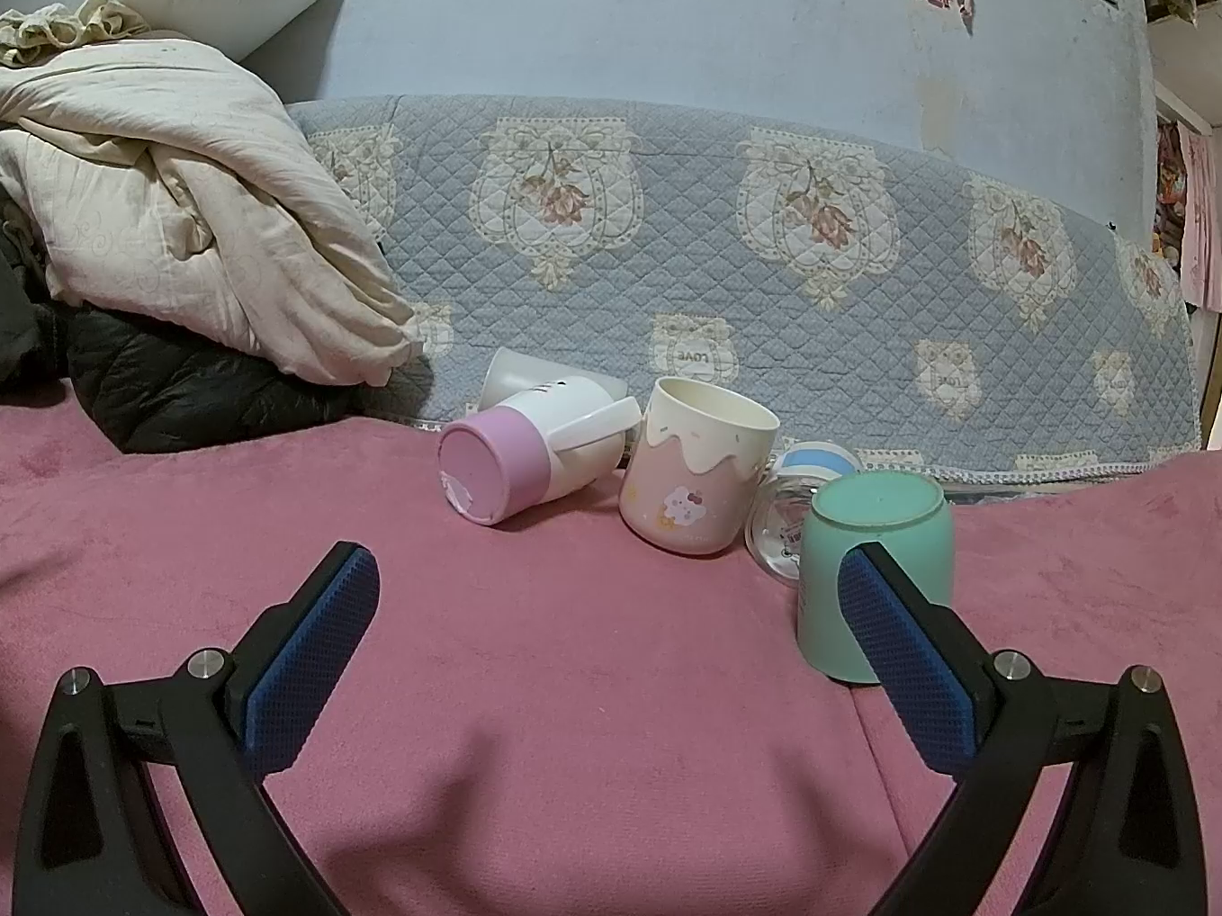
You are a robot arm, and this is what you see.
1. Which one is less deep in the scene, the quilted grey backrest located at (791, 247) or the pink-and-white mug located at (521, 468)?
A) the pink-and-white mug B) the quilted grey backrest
A) the pink-and-white mug
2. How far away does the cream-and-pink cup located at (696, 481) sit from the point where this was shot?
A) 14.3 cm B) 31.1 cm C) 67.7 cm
B) 31.1 cm
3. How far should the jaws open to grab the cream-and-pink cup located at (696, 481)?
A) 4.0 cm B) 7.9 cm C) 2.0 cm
B) 7.9 cm
